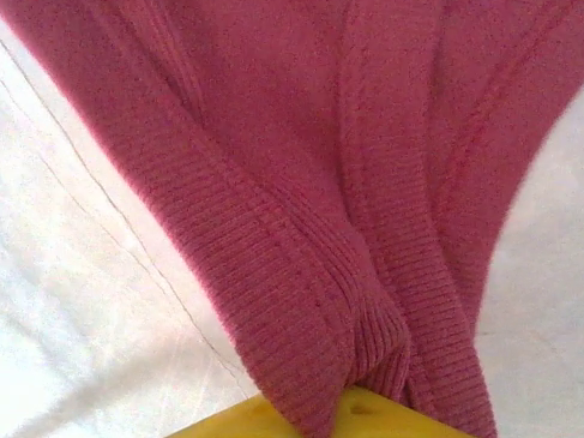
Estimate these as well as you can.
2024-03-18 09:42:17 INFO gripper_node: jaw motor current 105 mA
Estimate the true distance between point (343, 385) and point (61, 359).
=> Measured in 3D, the distance from point (343, 385) to point (61, 359) is 9.7 cm.
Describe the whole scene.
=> A folded, pinkish-red knit garment with ribbed edges fills much of the view, lying over a pale, creased surface. At the bottom edge, yellow gripper parts meet the bunched end of the fabric.
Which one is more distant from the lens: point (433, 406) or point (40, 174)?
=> Of point (433, 406) and point (40, 174), the one farther from the camera is point (40, 174).
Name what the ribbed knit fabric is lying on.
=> A whitish, creased surface
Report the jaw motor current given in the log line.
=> The jaw motor current is 105 mA.
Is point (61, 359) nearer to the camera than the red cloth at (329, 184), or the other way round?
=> Of the red cloth at (329, 184) and point (61, 359), nearest the camera position is the red cloth at (329, 184).
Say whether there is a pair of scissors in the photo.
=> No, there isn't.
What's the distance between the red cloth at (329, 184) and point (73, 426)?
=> The 3D distance between the red cloth at (329, 184) and point (73, 426) comes to 11.5 cm.
